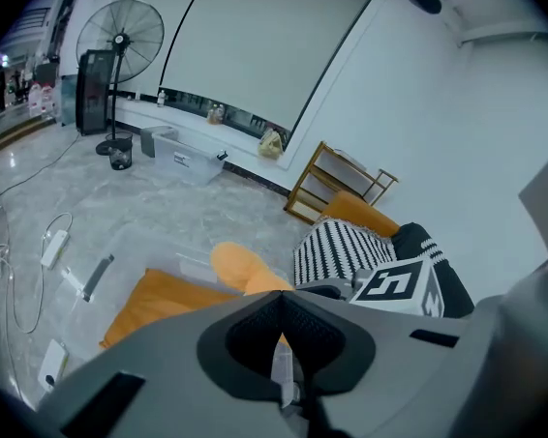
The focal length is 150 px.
What distance is the surface at (379, 120) from the camera at?
Looks like 3.2 ft.

please estimate depth for the surface at (208, 143)
Close to 4.5 ft.

What's the distance from my viewpoint to the surface at (263, 148)?
Looks like 4.1 ft.

Estimate the real-world distance between the surface at (233, 171) and the surface at (274, 148).
~1.7 ft

